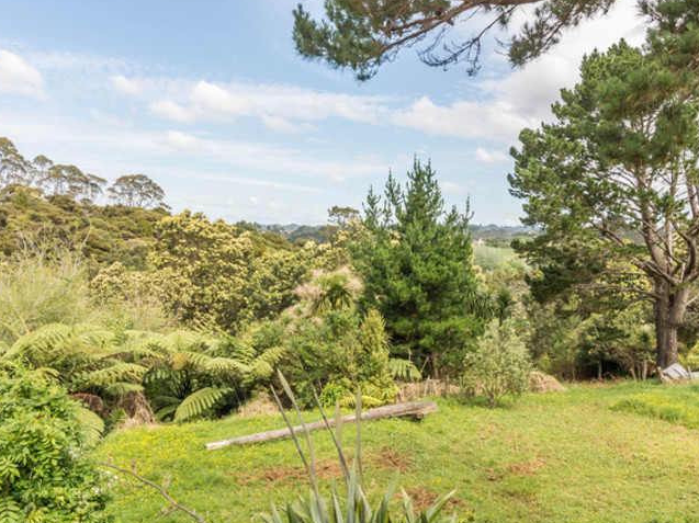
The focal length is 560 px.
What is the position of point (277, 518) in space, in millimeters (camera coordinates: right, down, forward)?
(-350, 1260, 2674)

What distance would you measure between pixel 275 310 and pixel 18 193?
25888 millimetres

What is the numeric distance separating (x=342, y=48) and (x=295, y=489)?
4.14 meters

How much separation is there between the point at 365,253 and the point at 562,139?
239 inches

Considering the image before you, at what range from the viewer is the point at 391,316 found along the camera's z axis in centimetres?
1107

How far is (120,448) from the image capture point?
7.33 meters

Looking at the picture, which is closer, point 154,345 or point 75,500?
point 75,500

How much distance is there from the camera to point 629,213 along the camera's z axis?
13.0 metres

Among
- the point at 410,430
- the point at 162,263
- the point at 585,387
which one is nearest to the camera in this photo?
the point at 410,430

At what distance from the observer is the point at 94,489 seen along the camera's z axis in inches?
100

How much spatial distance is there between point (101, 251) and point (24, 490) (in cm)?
3130

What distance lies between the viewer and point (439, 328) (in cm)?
1067

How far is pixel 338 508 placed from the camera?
2.64 m

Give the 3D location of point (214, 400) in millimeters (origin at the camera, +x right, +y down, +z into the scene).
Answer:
(-2407, 2525, 9950)

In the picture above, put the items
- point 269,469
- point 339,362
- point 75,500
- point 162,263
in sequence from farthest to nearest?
point 162,263, point 339,362, point 269,469, point 75,500

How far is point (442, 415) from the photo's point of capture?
28.1 ft

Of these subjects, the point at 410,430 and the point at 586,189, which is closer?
the point at 410,430

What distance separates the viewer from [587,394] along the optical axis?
422 inches

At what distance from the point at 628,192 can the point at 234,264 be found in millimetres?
16431

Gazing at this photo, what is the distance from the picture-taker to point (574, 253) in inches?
539

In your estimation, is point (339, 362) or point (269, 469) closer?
point (269, 469)

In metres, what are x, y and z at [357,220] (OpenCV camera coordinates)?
(0.46, -2.09, 29.81)

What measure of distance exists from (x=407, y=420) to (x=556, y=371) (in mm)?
11713
